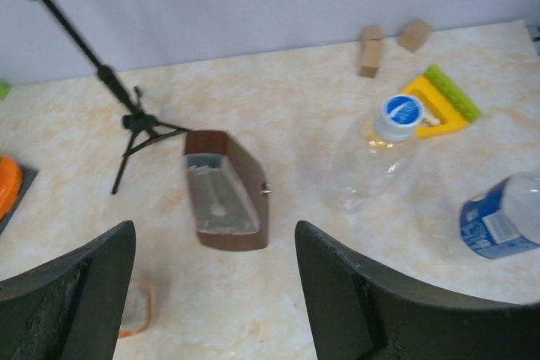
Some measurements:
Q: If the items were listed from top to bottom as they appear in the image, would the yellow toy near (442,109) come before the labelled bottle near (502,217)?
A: Yes.
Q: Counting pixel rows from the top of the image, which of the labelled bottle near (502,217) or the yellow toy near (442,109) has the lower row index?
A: The yellow toy.
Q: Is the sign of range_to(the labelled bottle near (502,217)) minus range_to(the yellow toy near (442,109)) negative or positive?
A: Negative.
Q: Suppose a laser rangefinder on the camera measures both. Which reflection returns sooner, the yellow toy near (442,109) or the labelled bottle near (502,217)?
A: The labelled bottle.
